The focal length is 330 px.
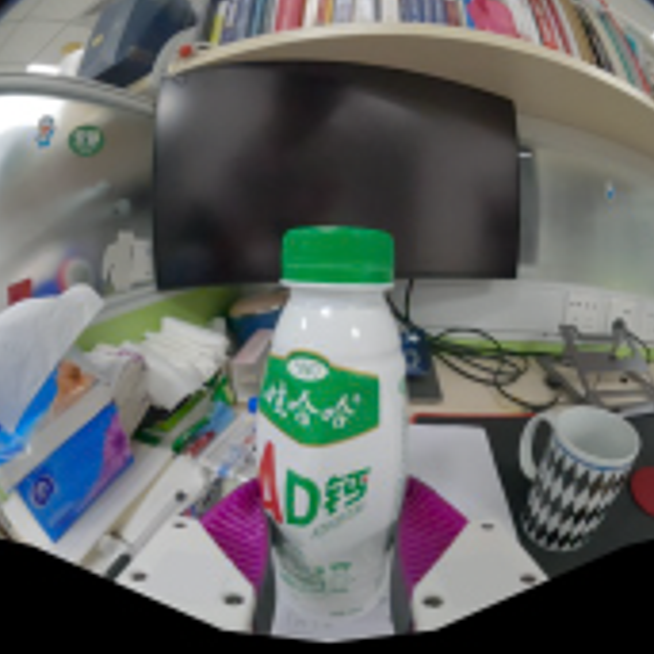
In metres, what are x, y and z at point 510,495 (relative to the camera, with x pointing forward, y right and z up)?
(0.240, 0.167, -0.151)

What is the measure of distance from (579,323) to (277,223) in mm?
581

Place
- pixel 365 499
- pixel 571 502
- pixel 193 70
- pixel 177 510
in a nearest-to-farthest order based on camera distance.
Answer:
pixel 365 499
pixel 571 502
pixel 177 510
pixel 193 70

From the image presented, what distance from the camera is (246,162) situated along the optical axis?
39.5 cm

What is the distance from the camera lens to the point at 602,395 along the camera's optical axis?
1.204 feet

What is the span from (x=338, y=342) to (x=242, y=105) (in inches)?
16.91

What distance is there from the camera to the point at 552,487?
0.17 meters

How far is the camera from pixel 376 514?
0.318 ft

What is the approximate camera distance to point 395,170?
423 millimetres

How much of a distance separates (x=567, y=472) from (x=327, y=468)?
18.5 centimetres

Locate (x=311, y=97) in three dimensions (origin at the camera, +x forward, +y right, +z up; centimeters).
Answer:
(37.6, -2.2, 31.4)

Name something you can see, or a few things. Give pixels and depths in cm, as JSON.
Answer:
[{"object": "tissue box", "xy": [63, 460], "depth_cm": 17.5}, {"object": "green cap", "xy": [342, 258], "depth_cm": 8.9}, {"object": "mug", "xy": [579, 472], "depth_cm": 15.3}, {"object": "white bottle", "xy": [327, 437], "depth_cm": 8.8}, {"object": "monitor", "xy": [342, 170], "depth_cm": 41.5}]

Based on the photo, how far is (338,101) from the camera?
0.38 metres

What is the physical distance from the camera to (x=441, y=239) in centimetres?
46.1

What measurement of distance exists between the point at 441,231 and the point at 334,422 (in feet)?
1.44

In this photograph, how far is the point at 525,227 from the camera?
51.6cm

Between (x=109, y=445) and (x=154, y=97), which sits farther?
(x=154, y=97)

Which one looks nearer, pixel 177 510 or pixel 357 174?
pixel 177 510
